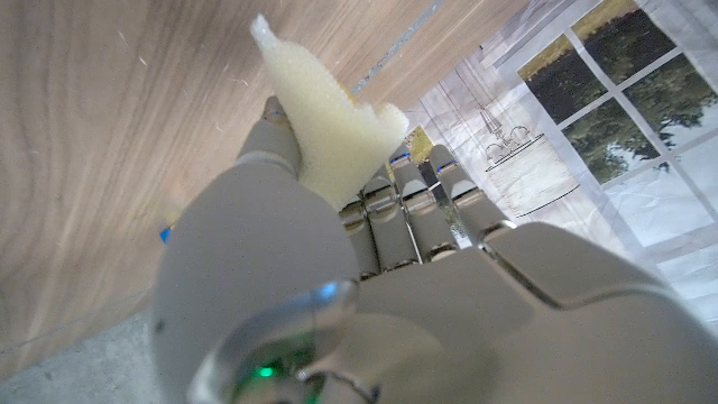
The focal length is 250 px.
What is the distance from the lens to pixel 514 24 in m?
0.47

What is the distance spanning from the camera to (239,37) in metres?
0.18

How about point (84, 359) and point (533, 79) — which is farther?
point (84, 359)

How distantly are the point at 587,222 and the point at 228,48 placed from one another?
1.972 ft

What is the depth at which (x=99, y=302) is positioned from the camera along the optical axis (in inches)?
17.93

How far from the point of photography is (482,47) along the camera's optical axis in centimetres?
49.4

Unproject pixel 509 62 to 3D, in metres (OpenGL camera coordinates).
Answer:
(0.298, 0.256, -0.476)

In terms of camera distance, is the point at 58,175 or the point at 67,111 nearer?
the point at 67,111

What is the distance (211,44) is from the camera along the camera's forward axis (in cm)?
17.2

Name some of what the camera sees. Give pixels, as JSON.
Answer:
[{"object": "pale cream sponge", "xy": [329, 121]}]

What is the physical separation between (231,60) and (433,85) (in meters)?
0.45

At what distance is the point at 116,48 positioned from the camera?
142 mm

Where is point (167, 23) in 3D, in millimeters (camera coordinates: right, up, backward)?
(-109, 100, -146)

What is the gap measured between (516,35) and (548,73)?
8.8cm

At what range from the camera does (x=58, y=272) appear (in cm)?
29.5

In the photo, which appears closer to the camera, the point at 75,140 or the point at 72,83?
the point at 72,83

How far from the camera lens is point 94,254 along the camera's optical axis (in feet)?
1.02

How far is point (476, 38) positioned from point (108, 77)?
52.4 cm
